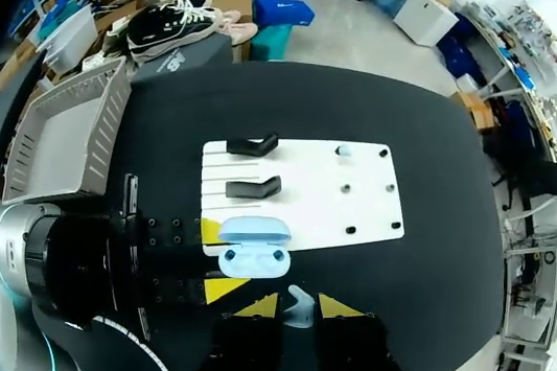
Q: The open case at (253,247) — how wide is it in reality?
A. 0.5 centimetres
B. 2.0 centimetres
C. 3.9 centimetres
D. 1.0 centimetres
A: C. 3.9 centimetres
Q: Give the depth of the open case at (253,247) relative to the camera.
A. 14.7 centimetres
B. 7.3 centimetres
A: A. 14.7 centimetres
